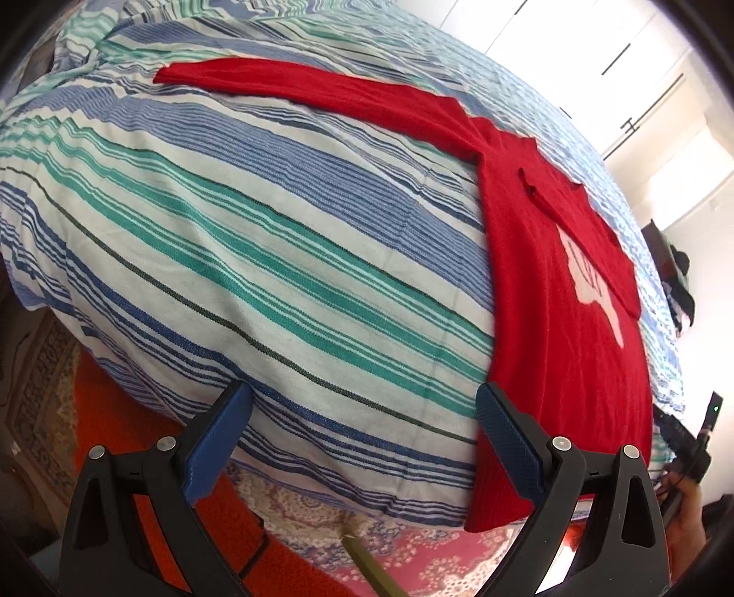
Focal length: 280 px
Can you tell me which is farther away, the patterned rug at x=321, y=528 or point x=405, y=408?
The patterned rug at x=321, y=528
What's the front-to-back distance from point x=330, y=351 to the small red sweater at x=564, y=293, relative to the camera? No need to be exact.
Approx. 7 centimetres
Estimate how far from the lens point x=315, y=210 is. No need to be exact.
Approx. 14 centimetres
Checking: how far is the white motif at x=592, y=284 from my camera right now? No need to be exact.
Approx. 23 centimetres
